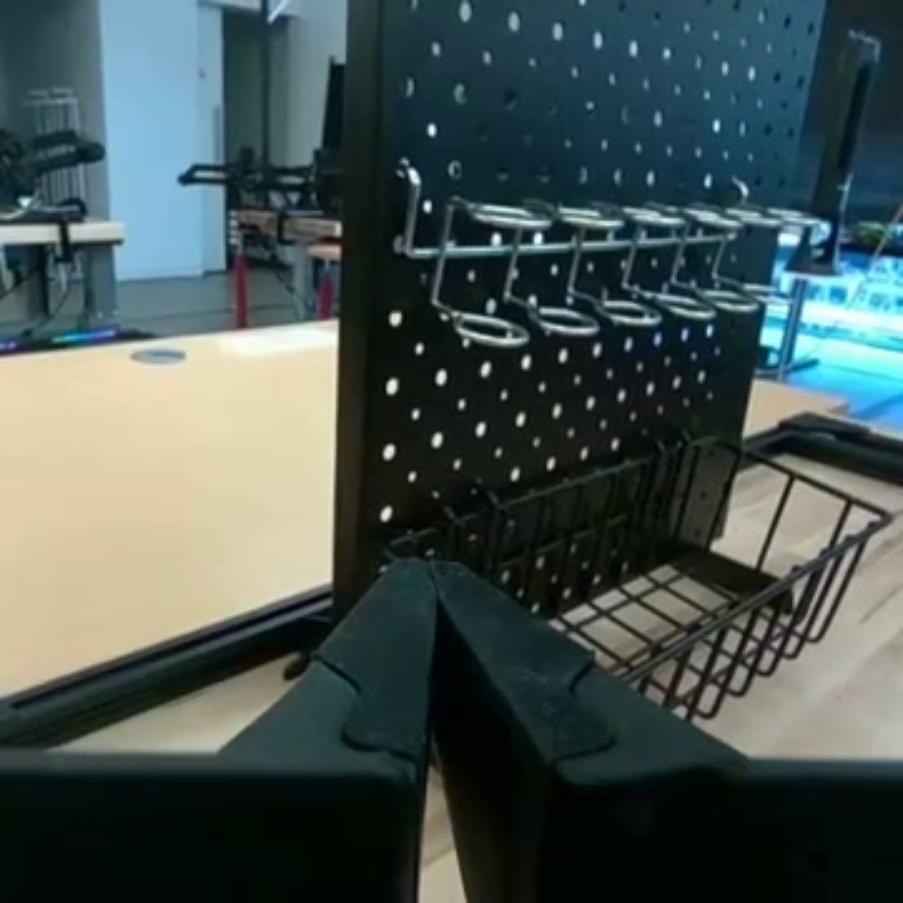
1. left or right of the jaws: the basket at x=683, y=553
It's right for the basket at x=683, y=553.
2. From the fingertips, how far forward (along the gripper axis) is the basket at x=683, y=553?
The basket at x=683, y=553: 12.3 inches.
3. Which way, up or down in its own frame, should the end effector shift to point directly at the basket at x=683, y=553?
It's down.
